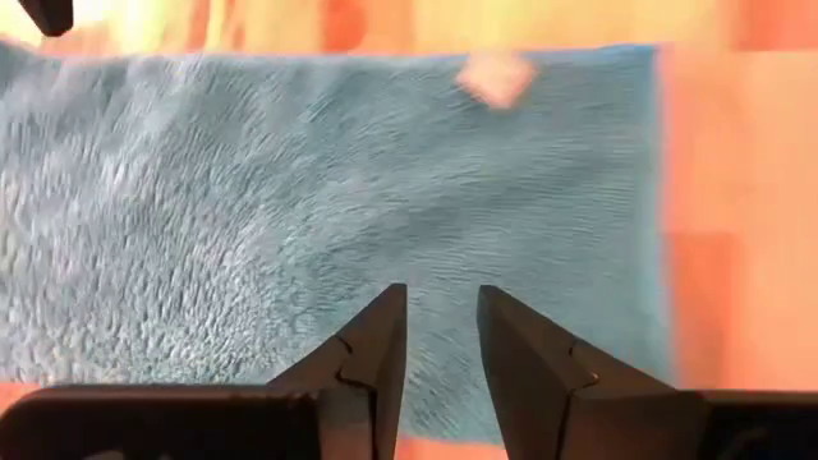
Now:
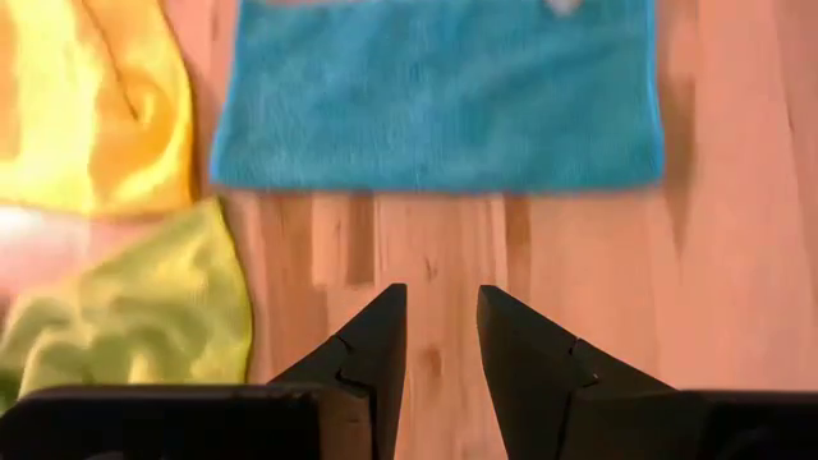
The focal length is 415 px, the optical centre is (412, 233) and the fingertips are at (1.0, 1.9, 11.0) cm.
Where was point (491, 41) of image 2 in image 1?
[374, 141]
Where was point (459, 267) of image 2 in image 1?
out of view
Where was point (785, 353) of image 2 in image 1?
out of view
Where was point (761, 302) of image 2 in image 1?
out of view
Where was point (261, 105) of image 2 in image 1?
out of view
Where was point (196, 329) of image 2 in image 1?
out of view
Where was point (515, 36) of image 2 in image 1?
[416, 135]
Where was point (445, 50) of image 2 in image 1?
[294, 151]
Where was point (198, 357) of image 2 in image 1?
out of view
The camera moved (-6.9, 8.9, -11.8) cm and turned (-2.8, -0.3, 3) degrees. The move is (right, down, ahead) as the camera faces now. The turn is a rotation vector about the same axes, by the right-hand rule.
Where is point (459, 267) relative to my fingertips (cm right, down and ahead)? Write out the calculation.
Same point in image 1: out of view, so can't triangulate
Estimated depth ≈ 28.0 cm
Right of the camera = (x - centre x) × depth / focal length = (459 - 412) × 28.0 / 415 = 3.2 cm
Down from the camera = (y - centre y) × depth / focal length = (267 - 233) × 28.0 / 415 = 2.3 cm
From the fingertips = (right, down, depth) - fingertips = (3.2, 2.3, 28.0) - (1.0, 1.9, 11.0) = (2.2, 0.4, 17.0) cm
Between the fingers? no
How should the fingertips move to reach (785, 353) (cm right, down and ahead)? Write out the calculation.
Same point in image 1: out of view, so can't triangulate
Estimated depth ≈ 24.6 cm
Right of the camera ≈ 22.4 cm
Down from the camera ≈ 7.2 cm
From the fingertips = (right, down, depth) - fingertips = (22.4, 7.2, 24.6) - (1.0, 1.9, 11.0) = (21.4, 5.3, 13.6) cm
Between the fingers? no
